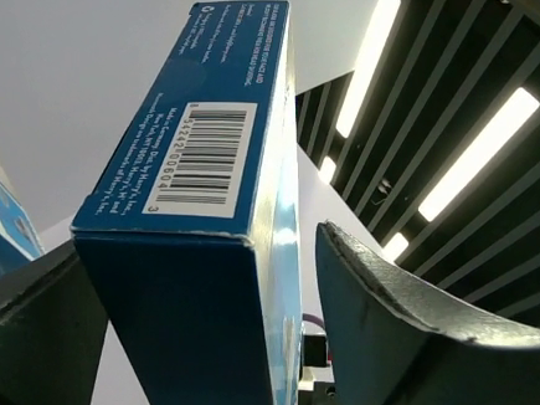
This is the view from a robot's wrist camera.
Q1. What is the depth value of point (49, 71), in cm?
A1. 70.5 cm

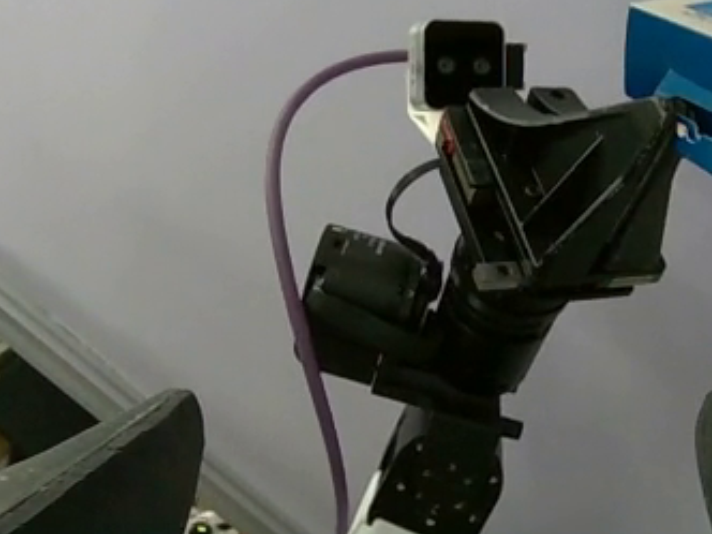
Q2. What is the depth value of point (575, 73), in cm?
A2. 64.6 cm

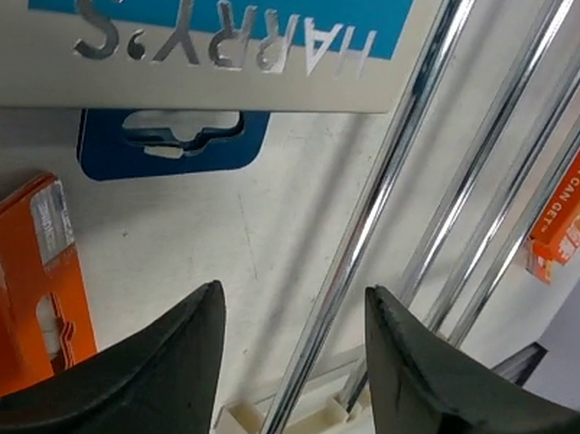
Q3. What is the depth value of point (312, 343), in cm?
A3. 22.4 cm

